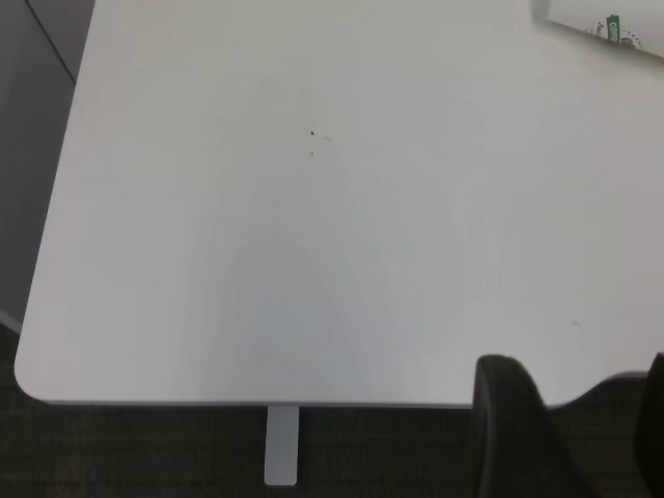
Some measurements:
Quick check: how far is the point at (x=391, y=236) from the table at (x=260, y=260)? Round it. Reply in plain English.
Taking depth into account, the point at (x=391, y=236) and the table at (x=260, y=260) are 4 inches apart.

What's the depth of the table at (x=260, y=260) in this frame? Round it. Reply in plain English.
Relative to the camera, the table at (x=260, y=260) sits at a depth of 20 inches.

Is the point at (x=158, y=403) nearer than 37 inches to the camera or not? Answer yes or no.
yes

